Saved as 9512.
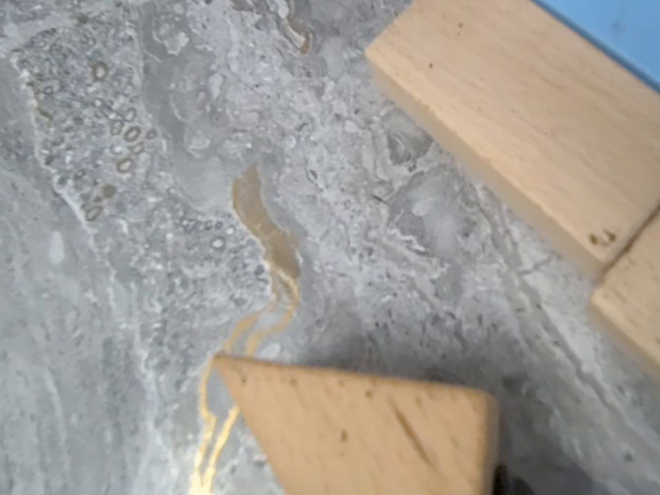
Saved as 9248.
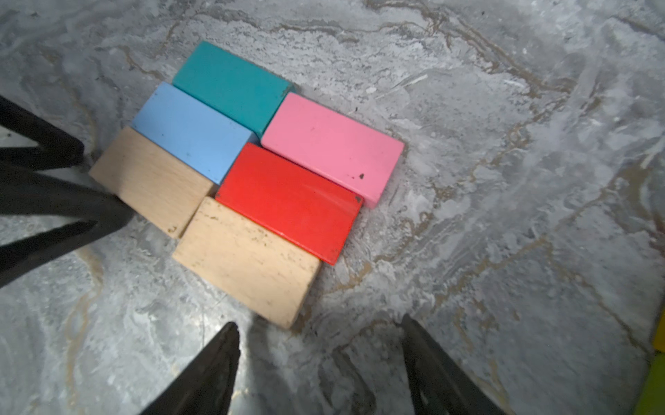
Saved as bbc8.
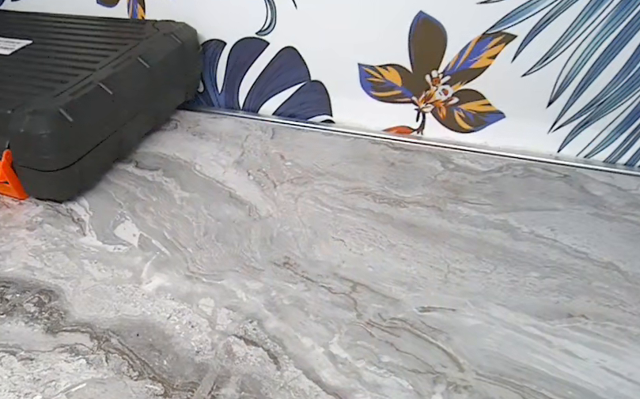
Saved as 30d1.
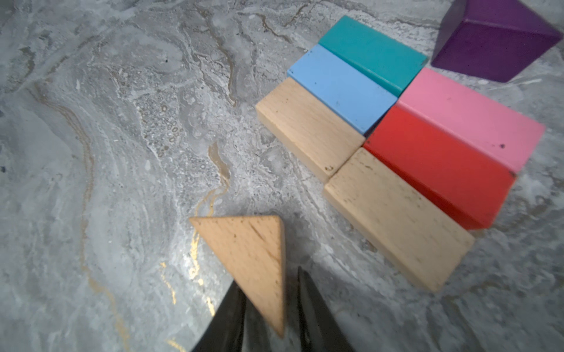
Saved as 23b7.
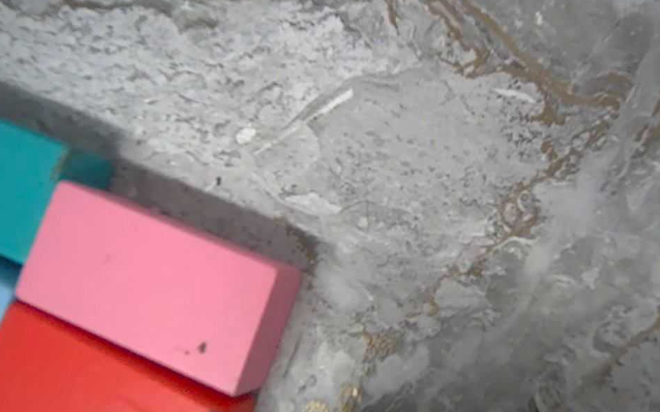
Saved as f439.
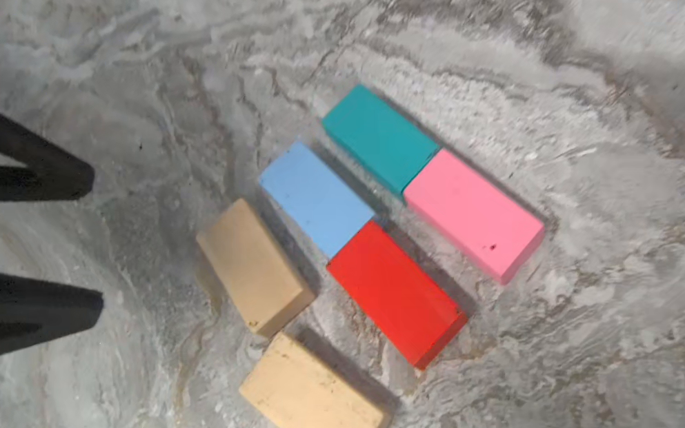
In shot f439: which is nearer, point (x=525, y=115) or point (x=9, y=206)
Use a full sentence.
Of point (x=9, y=206) and point (x=525, y=115), the one nearer the lens is point (x=525, y=115).
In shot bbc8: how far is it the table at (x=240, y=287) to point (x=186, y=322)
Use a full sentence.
The distance from the table at (x=240, y=287) to point (x=186, y=322) is 2.0 inches.
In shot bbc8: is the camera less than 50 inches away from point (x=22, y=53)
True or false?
True.
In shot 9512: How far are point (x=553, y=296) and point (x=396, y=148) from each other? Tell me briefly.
The distance of point (x=553, y=296) from point (x=396, y=148) is about 1.6 inches.
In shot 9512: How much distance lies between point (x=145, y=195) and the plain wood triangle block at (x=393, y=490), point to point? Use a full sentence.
Going straight from point (x=145, y=195) to the plain wood triangle block at (x=393, y=490) covers 3.2 inches.
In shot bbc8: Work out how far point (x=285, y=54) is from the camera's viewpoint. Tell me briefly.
The distance between the lens and point (x=285, y=54) is 24.9 inches.
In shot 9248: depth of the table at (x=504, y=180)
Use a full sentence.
The range from the camera to the table at (x=504, y=180) is 4.3 inches.
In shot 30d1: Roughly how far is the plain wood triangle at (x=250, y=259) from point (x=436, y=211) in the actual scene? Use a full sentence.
Taking depth into account, the plain wood triangle at (x=250, y=259) and point (x=436, y=211) are 3.4 inches apart.
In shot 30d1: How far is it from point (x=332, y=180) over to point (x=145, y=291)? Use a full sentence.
In the real scene, point (x=332, y=180) and point (x=145, y=291) are separated by 4.4 inches, point to point.
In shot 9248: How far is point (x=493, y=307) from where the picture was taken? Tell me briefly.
Point (x=493, y=307) appears at a camera distance of 3.8 inches.
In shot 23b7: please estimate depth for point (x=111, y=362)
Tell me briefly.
From the lens, point (x=111, y=362) is about 4.7 inches away.
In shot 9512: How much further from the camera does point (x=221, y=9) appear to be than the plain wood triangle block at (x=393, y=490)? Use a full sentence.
The distance from the camera to point (x=221, y=9) exceeds that to the plain wood triangle block at (x=393, y=490) by 2.3 inches.
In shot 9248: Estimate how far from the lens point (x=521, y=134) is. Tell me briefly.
Measured from the camera, point (x=521, y=134) is 4.4 inches away.
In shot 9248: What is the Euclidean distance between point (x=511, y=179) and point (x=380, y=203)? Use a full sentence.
The direct distance between point (x=511, y=179) and point (x=380, y=203) works out to 2.4 inches.
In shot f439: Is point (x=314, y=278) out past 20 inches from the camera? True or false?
False.
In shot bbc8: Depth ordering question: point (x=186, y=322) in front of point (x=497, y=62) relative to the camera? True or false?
True.
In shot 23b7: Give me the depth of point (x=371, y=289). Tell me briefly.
The distance from the camera to point (x=371, y=289) is 4.6 inches.
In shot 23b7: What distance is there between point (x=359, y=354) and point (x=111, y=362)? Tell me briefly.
The distance of point (x=359, y=354) from point (x=111, y=362) is about 2.2 inches.
